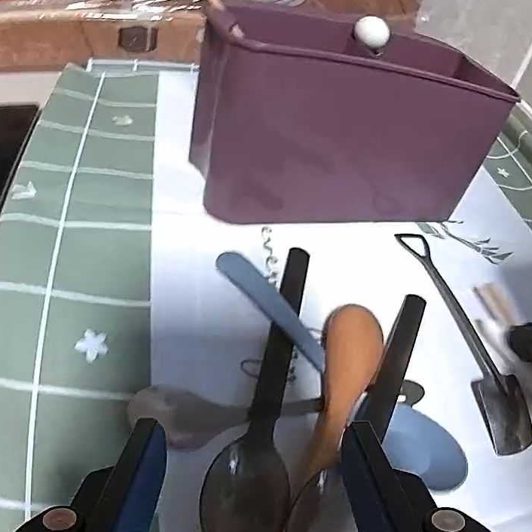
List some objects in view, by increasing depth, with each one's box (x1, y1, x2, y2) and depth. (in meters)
- gray spoon: [127, 380, 424, 451], 0.181 m
- blue spoon: [216, 252, 467, 491], 0.192 m
- purple plastic bin: [189, 5, 519, 224], 0.211 m
- white ball: [353, 15, 390, 51], 0.234 m

